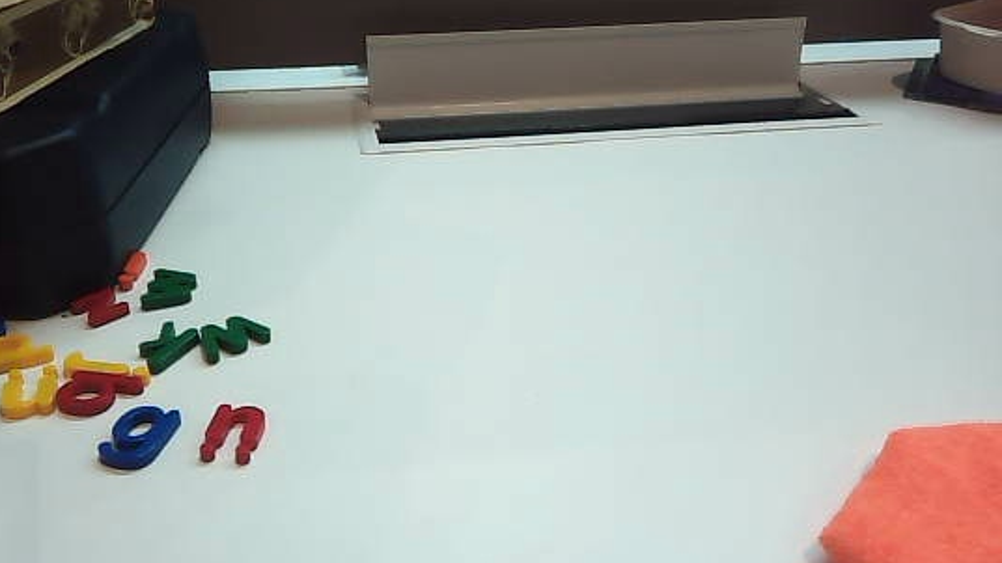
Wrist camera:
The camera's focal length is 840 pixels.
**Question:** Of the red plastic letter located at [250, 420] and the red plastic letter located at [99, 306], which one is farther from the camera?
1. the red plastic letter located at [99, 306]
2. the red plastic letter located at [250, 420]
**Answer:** 1

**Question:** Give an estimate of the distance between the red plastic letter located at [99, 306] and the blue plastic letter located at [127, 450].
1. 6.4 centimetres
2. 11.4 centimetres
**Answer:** 2

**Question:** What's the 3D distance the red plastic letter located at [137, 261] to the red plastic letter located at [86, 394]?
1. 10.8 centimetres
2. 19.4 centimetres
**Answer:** 1

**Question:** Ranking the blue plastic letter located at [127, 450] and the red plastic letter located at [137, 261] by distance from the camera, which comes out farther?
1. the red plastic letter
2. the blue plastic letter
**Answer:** 1

